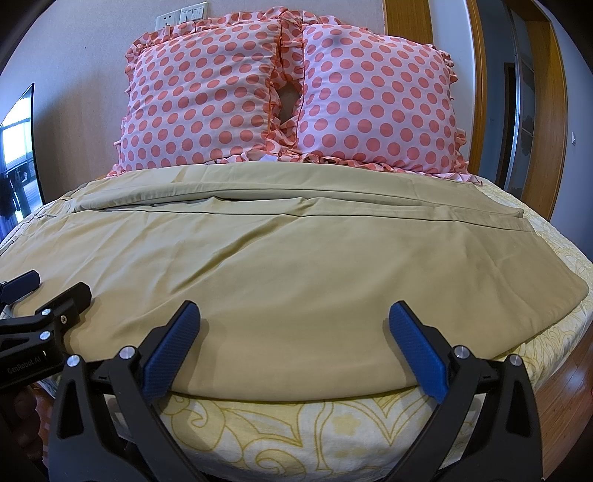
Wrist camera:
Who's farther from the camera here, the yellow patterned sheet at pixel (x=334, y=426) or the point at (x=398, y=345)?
point at (x=398, y=345)

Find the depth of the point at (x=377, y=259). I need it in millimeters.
152

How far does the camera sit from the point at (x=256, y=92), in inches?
16.4

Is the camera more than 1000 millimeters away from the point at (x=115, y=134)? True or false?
False

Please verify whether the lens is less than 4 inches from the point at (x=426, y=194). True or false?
False

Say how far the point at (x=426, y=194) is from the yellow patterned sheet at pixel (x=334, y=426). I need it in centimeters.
28.1

